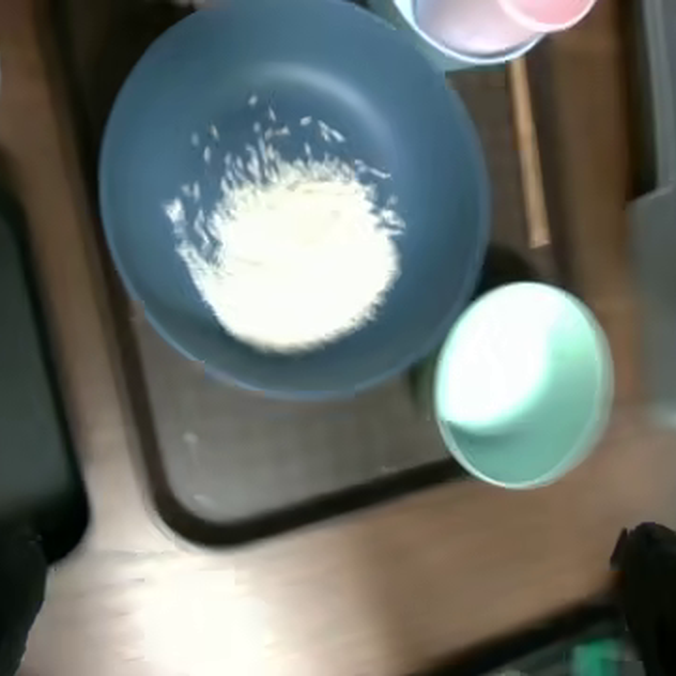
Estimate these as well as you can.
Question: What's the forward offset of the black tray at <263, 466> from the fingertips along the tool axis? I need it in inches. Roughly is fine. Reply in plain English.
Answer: Along where the gripper points, the separation between its tips and the black tray at <263, 466> is 8 in.

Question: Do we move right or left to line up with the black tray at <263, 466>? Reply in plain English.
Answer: To center on the black tray at <263, 466>, the arm must translate left.

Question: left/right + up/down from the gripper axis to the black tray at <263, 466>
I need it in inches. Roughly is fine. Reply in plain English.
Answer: The sideways and vertical offset from the gripper's axis to the black tray at <263, 466> is 2 in left and 6 in down.

